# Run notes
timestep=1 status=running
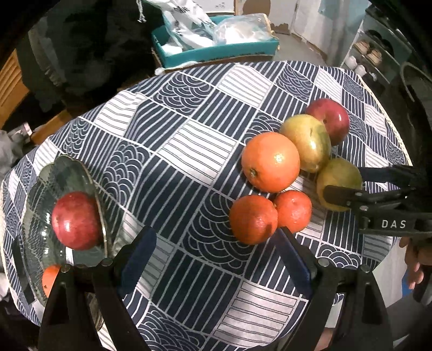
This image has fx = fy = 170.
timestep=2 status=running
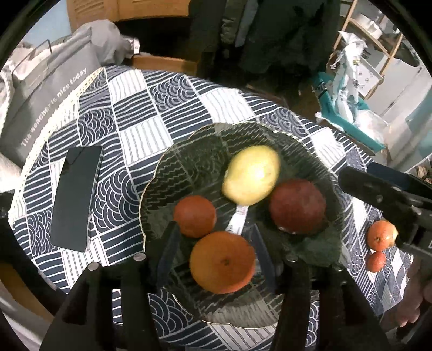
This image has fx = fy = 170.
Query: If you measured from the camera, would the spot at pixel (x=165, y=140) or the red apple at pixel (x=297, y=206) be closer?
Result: The red apple at pixel (x=297, y=206).
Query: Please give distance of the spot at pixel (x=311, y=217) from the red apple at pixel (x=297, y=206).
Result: 2.3 cm.
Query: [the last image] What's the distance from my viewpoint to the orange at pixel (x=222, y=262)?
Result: 13.4 cm.
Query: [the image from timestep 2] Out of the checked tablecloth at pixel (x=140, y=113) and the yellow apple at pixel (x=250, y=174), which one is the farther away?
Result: The checked tablecloth.
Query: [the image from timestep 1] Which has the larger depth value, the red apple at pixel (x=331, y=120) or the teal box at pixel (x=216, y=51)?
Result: The teal box.
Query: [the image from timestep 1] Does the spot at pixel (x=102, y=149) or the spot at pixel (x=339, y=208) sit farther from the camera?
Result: The spot at pixel (x=102, y=149).
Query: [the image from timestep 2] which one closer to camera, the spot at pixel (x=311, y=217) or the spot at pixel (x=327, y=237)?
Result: The spot at pixel (x=311, y=217).
